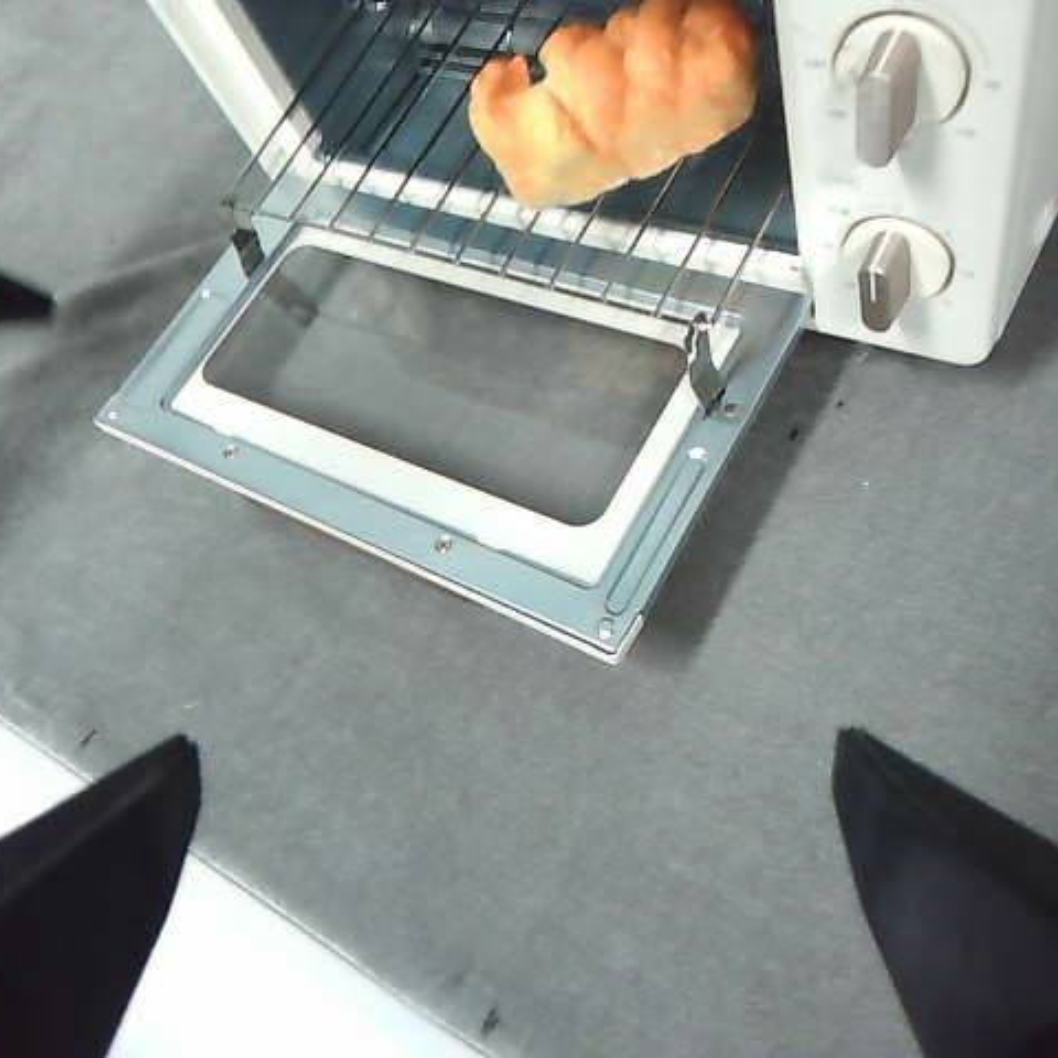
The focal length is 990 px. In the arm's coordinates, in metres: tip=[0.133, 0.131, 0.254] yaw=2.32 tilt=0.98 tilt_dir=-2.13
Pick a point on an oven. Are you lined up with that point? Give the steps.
Oven: at (501, 395)
Where the gripper would land if lowered straight down: (783, 998)
Offset right in the image ≈ -0.091 m
Offset up in the image ≈ 0.254 m
Image right, in the arm's axes = (cos(yaw), sin(yaw)) = (cos(2.32), sin(2.32)) = (-0.681, 0.732)
Image up, in the arm's axes = (-sin(yaw), cos(yaw)) = (-0.732, -0.681)
Move = offset right * image right + offset up * image up = -0.091 * (-0.681, 0.732) + 0.254 * (-0.732, -0.681) = (-0.124, -0.240) m
New position = tip + move = (0.133, 0.131) + (-0.124, -0.240) = (0.009, -0.109) m
Length of the move = sqrt((-0.124)^2 + (-0.240)^2) = 0.270 m
Lined up (within 0.02 m)? 0.270 >= 0.02, so no
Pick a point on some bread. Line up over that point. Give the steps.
Bread: at (638, 93)
Where the gripper would land if lowered straight down: (783, 998)
Offset right in the image ≈ 0.004 m
Offset up in the image ≈ 0.272 m
Image right, in the arm's axes = (cos(yaw), sin(yaw)) = (cos(2.32), sin(2.32)) = (-0.681, 0.732)
Image up, in the arm's axes = (-sin(yaw), cos(yaw)) = (-0.732, -0.681)
Move = offset right * image right + offset up * image up = 0.004 * (-0.681, 0.732) + 0.272 * (-0.732, -0.681) = (-0.202, -0.182) m
New position = tip + move = (0.133, 0.131) + (-0.202, -0.182) = (-0.069, -0.051) m
Length of the move = sqrt((-0.202)^2 + (-0.182)^2) = 0.272 m
Lined up before moving (within 0.02 m)? 0.272 >= 0.02, so no
